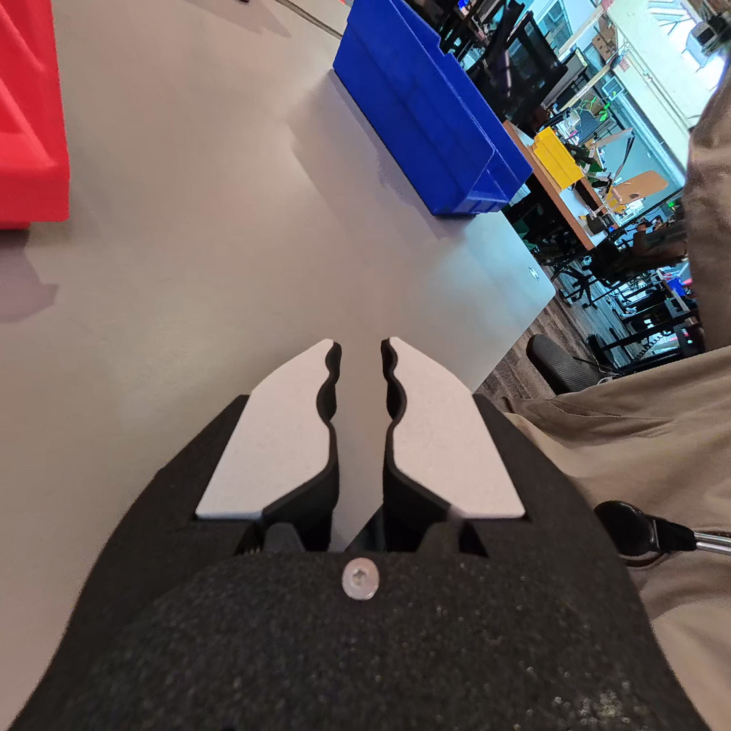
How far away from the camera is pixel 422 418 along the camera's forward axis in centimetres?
8.5

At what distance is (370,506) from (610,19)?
25.460 feet

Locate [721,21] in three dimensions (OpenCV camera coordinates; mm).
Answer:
(4869, -4698, 4193)

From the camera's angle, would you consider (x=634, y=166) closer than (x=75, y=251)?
No

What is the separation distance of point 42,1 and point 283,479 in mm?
139

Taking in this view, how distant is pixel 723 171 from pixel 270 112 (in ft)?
1.529

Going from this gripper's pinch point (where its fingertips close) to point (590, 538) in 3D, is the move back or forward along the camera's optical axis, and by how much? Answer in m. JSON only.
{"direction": "back", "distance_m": 0.085}

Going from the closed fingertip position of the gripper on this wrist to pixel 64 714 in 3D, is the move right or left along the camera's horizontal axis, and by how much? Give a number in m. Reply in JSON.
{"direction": "left", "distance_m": 0.035}

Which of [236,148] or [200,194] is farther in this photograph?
[236,148]

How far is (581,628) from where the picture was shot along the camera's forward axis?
4.4cm

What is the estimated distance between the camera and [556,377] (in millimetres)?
415

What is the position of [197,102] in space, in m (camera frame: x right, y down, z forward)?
(-0.131, -0.206, 0.240)

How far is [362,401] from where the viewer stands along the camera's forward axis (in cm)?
21.0

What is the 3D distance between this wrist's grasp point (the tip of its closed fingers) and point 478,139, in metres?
0.364

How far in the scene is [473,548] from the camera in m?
0.061

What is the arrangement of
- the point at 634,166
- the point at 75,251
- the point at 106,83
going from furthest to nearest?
the point at 634,166
the point at 106,83
the point at 75,251

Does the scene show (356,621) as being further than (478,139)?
No

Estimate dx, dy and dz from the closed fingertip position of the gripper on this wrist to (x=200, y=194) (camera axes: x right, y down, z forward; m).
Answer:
(-0.108, -0.103, 0.060)

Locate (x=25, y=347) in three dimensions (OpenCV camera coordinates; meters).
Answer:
(-0.133, -0.007, 0.120)

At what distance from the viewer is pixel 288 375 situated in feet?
0.333

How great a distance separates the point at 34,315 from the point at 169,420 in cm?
6.7

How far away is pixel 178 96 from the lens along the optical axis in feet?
0.756

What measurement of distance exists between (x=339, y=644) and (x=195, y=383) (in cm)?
13.9

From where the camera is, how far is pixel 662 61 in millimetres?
4442

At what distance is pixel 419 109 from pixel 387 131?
0.056 meters

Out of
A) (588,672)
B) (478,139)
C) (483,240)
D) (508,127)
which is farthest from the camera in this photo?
(508,127)

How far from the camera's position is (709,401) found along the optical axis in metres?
0.263
